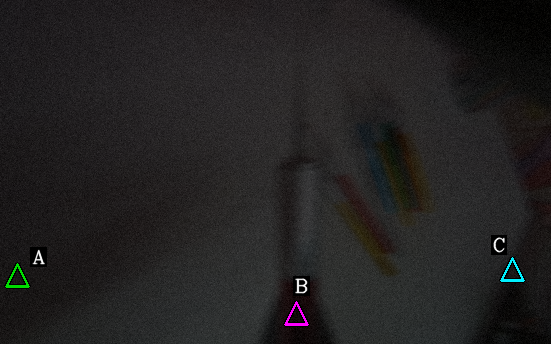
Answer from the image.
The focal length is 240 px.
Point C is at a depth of 35.5 cm.
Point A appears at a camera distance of 12.8 cm.
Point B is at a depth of 8.2 cm.
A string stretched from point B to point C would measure 46.5 cm.
